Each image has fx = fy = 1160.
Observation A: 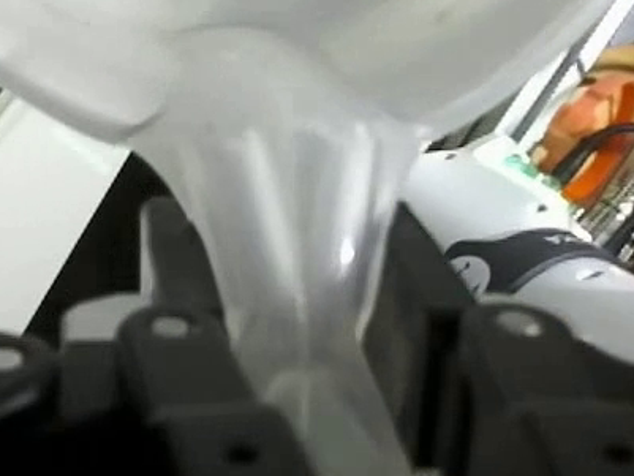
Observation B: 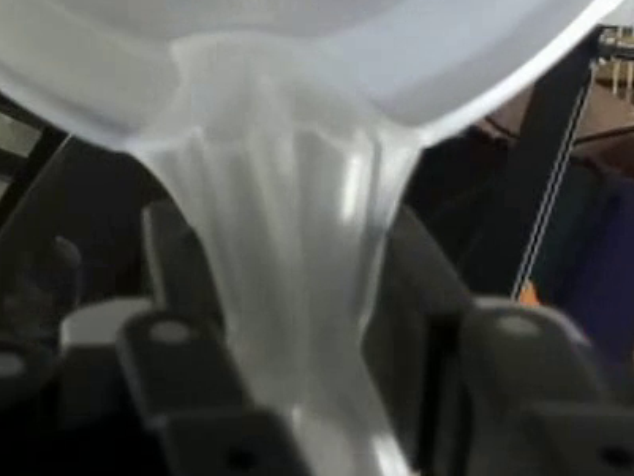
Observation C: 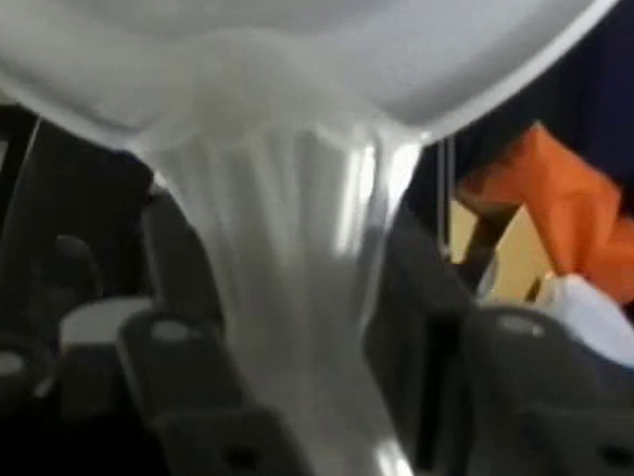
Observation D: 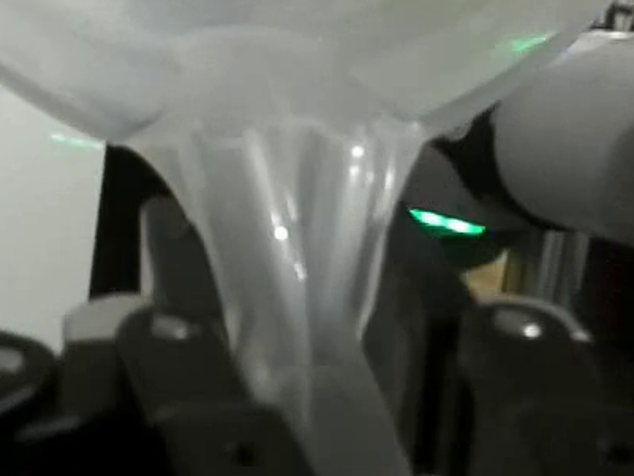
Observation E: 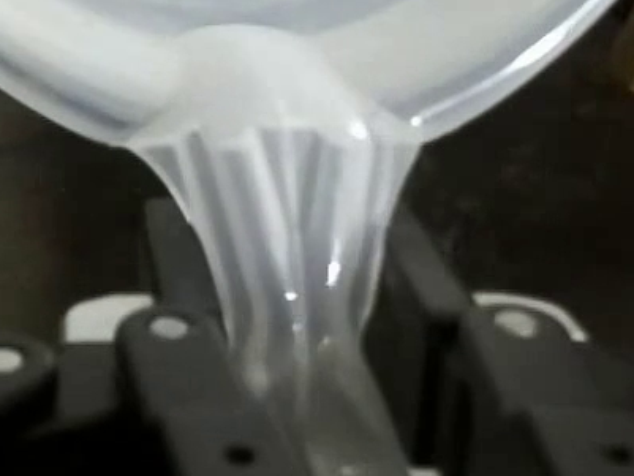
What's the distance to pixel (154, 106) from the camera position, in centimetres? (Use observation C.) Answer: 16.4
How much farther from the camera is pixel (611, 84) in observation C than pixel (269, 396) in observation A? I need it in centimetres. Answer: 183.5
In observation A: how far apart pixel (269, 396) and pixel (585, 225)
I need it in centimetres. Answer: 72.2
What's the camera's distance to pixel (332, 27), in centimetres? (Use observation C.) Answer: 17.2
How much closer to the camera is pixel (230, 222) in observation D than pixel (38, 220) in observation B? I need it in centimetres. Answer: 105.6
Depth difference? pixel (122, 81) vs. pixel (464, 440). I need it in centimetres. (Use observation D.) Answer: 2.4
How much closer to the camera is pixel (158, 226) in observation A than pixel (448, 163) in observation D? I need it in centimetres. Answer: 53.5
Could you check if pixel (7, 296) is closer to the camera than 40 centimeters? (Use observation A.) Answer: No.
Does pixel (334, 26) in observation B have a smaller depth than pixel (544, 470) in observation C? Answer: No.
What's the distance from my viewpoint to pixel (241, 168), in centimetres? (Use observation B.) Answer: 15.3
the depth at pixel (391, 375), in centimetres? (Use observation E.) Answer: 16.2
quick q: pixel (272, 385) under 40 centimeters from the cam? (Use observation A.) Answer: Yes.
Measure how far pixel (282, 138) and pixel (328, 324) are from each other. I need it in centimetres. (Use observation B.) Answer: 2.5
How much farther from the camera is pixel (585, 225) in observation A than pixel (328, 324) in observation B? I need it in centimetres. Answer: 69.5
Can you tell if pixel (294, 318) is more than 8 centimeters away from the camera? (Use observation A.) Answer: Yes.
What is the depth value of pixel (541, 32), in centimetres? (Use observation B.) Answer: 17.1
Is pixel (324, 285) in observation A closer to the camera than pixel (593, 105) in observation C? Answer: Yes.
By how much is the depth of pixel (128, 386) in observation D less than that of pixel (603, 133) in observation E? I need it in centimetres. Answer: 140.7
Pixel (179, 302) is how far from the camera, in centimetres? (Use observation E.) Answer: 13.7
